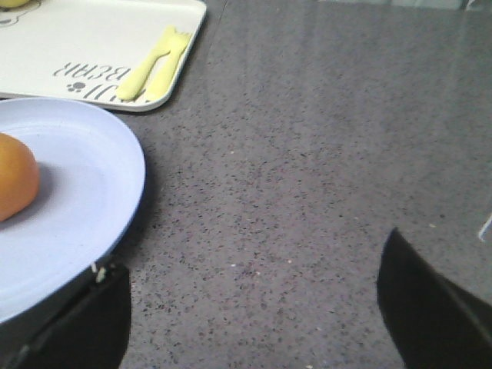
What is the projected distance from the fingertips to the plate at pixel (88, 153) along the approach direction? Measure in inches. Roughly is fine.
Around 9 in to go.
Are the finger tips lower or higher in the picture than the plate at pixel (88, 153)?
In the picture, the finger tips appear lower than the plate at pixel (88, 153).
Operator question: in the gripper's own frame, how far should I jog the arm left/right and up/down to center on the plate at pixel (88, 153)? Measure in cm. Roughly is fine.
Move the gripper 15 cm to the left and 3 cm down.
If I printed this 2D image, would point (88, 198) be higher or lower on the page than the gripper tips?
In the 2D image, point (88, 198) appears higher than the gripper tips.
